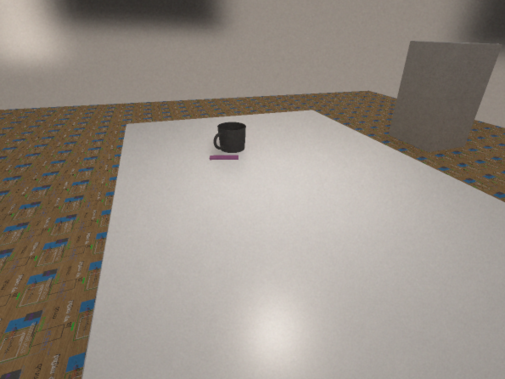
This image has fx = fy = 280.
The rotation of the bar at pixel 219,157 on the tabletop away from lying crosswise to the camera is 2°.
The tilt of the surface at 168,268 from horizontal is 0°.
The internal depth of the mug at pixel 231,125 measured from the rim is 7.3 cm.
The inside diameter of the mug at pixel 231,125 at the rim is 9.3 cm.
